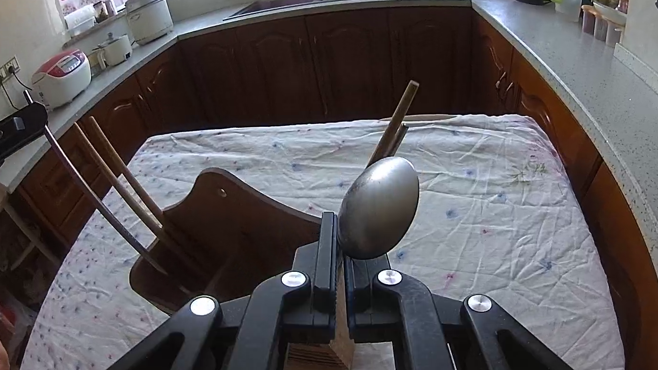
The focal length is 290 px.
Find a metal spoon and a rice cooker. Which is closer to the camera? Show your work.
Metal spoon: at (378, 208), depth ≈ 8.5 cm
Rice cooker: at (148, 14), depth ≈ 130.1 cm
Compare the depths: 8.5 < 130.1
Closer to the camera: metal spoon
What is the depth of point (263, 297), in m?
0.07
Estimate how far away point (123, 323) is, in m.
0.24
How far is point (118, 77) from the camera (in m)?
0.98
